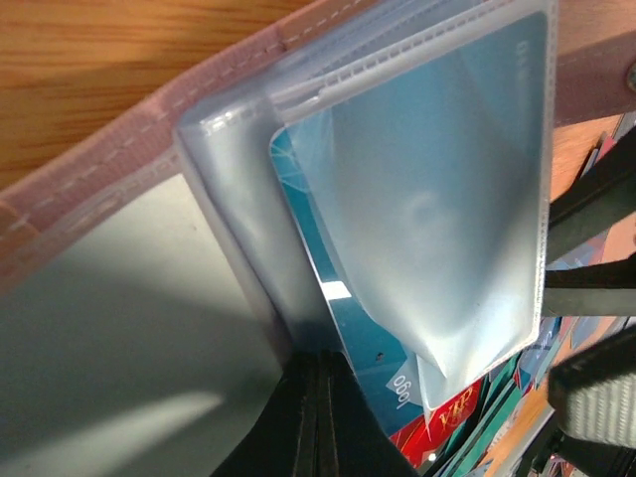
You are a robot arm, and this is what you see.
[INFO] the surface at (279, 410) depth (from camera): 65 millimeters
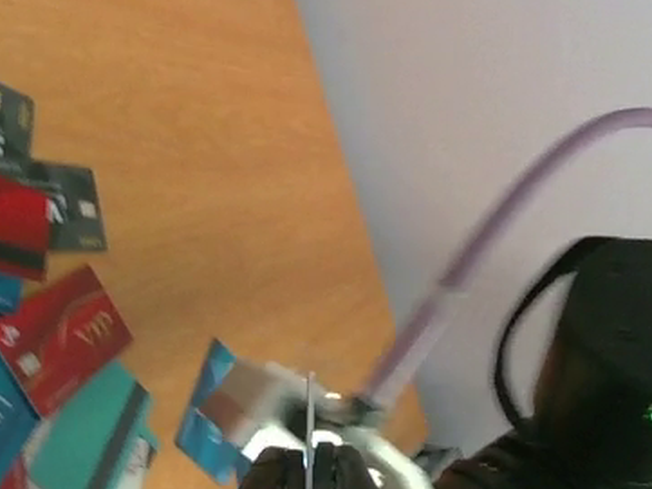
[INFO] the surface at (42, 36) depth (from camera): 424 millimeters
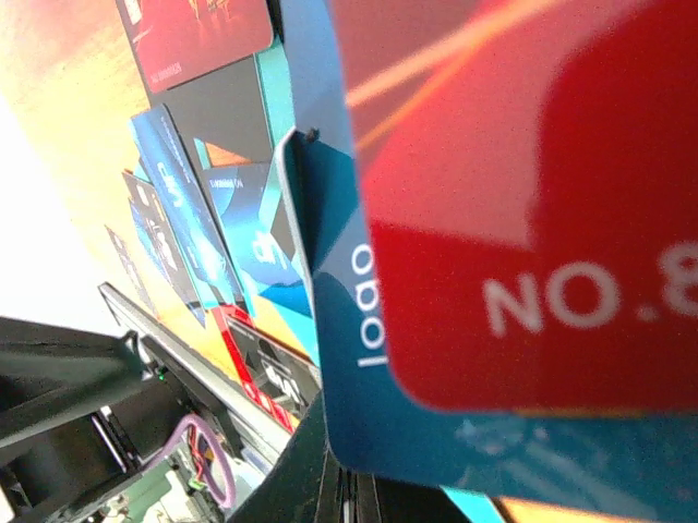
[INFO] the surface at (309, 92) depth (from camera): 82 millimeters
